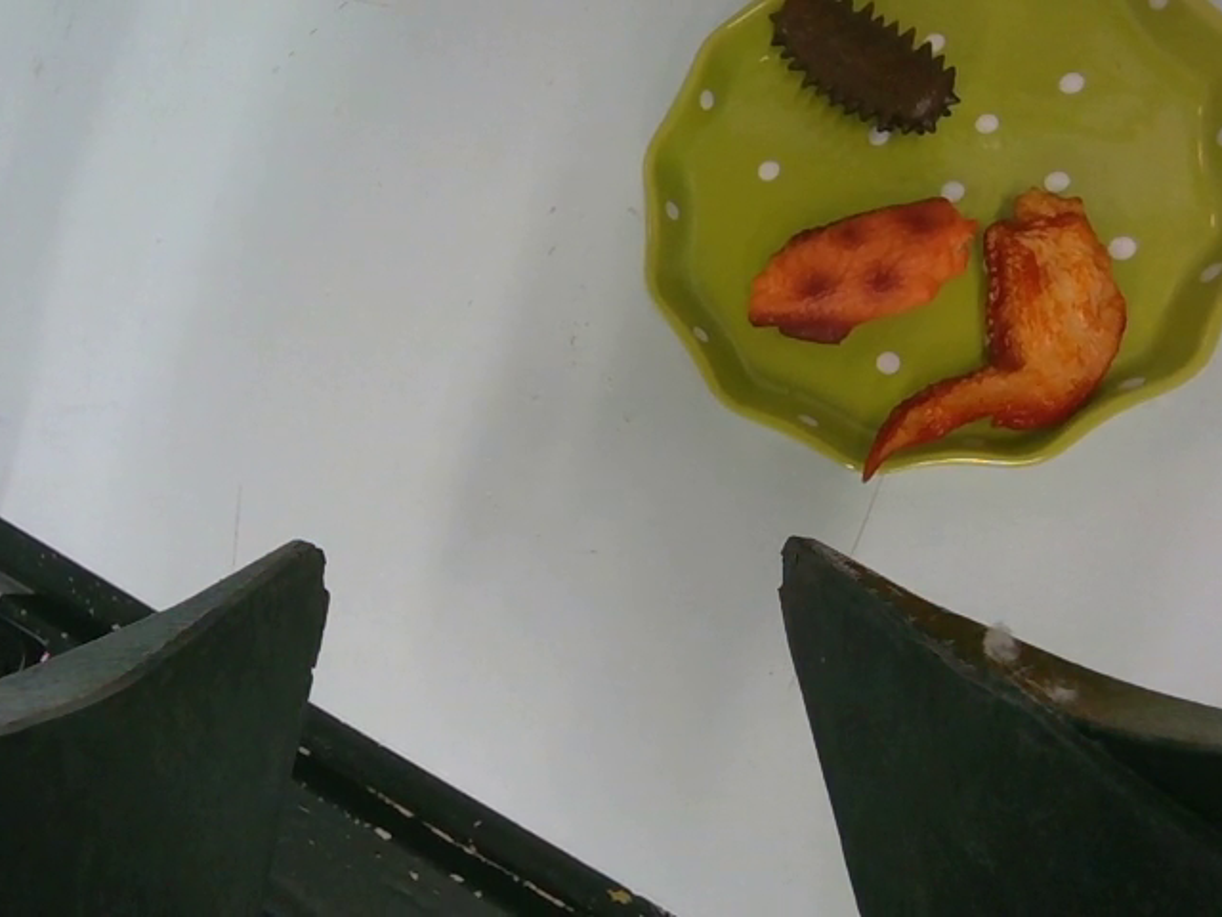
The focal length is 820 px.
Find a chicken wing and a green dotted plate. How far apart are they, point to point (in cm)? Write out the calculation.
Chicken wing: pixel (865, 266), depth ≈ 27.1 cm
Green dotted plate: pixel (1112, 86), depth ≈ 26.9 cm
Difference in the image plane ≈ 10.1 cm
Depth difference = 27.1 - 26.9 = 0.2 cm
Distance = √(difference in the image plane² + depth difference²) = √(10.1² + 0.2²) = 10.1 cm
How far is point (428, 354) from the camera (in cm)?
35.7
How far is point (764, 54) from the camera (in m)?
0.307
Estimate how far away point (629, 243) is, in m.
0.331
